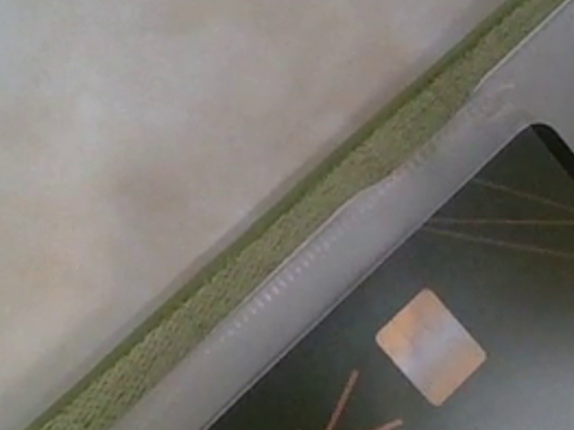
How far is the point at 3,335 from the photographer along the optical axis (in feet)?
0.302

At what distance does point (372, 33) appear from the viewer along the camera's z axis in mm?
109

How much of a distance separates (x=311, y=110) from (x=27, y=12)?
33mm

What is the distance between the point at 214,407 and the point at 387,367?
0.065 ft

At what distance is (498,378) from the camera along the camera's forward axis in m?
0.100

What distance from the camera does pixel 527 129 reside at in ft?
0.351

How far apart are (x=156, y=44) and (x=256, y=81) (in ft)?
0.040

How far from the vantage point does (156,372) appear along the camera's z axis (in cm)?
9.5

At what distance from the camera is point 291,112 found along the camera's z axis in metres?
0.104

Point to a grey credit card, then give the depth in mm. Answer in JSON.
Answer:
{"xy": [568, 402], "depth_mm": 101}

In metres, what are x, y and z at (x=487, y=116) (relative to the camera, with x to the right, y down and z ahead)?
(0.026, -0.013, 0.111)

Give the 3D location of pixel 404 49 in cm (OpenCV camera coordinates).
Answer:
(1.5, -2.1, 11.0)

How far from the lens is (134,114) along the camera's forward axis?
9.9 cm

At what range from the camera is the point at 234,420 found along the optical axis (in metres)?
0.092
